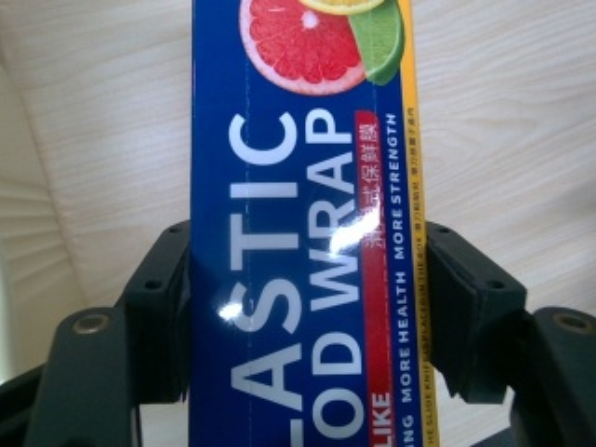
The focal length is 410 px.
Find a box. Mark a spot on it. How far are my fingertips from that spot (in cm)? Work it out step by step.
Where the fingertips would meet: at (299, 250), depth: about 11.4 cm
Box: at (311, 377), depth: about 8.3 cm
Forward = object depth - fingertip depth = 8.3 - 11.4 = -3.1 cm
Right of the fingertips: about 0.0 cm
Down from the fingertips: about 2.4 cm
Total distance = sqrt(forward^2 + right^2 + down^2) = sqrt((-3.1)^2 + 0.0^2 + 2.4^2) = 3.9 cm
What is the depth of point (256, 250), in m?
0.086
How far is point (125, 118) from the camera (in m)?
0.263
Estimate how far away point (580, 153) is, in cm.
34.5
